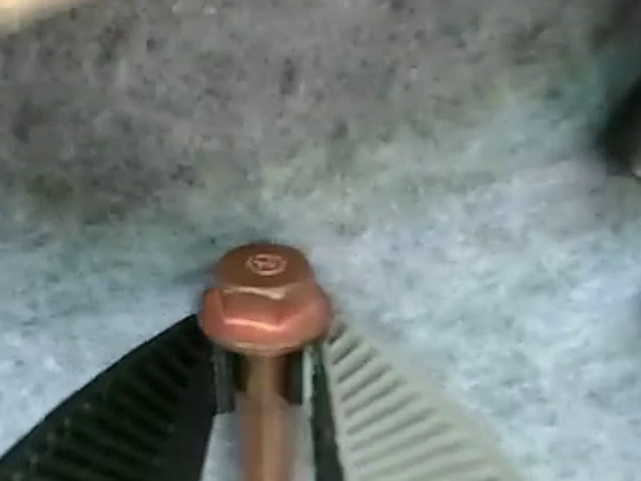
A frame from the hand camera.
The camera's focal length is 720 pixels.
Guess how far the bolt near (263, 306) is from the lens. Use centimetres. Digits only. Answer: 10.2
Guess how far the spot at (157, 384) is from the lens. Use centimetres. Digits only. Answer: 10.3
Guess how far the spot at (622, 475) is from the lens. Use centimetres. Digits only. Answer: 13.5
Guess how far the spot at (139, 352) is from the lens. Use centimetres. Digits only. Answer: 10.8
